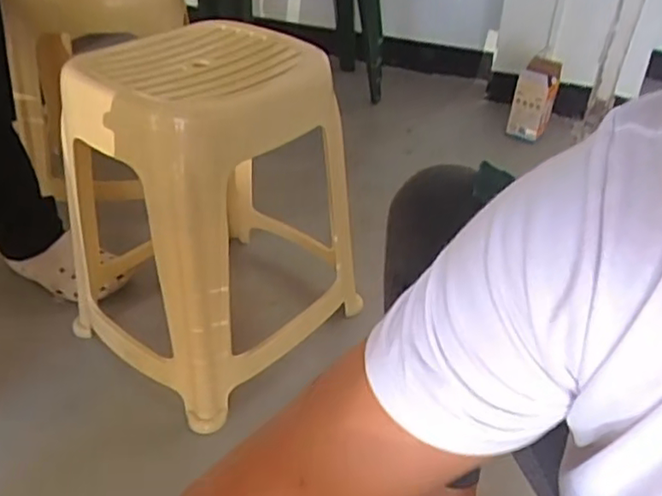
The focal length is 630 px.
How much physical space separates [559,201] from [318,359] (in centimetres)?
88.5

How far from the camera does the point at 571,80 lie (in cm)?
173.3

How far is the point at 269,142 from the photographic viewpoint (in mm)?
790

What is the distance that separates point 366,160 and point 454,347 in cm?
134.3

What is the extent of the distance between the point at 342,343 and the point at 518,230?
2.946 ft

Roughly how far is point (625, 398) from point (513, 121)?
157.2cm

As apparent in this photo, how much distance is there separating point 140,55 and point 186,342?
38.0 cm

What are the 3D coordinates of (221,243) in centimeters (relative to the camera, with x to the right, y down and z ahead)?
(-13.7, -0.5, 79.6)

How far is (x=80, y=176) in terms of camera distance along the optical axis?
34.65 inches

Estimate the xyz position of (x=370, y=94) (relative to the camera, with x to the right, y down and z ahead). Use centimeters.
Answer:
(11.9, -46.7, 192.5)

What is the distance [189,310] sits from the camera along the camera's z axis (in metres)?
0.813

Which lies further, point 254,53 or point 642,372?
point 254,53

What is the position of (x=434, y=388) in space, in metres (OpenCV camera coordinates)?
(0.044, 0.060, 0.270)

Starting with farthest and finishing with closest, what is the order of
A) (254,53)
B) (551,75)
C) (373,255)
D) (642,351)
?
(551,75) → (373,255) → (254,53) → (642,351)

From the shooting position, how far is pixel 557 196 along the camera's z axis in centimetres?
23.1

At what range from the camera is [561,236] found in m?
0.228

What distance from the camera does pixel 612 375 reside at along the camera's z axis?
8.99 inches

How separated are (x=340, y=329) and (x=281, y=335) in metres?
0.164

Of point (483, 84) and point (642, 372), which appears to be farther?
point (483, 84)

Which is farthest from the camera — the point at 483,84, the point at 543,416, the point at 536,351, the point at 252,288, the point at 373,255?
the point at 483,84

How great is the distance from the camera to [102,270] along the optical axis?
3.695 ft

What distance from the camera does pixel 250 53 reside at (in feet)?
2.818

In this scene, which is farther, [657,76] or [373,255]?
[657,76]
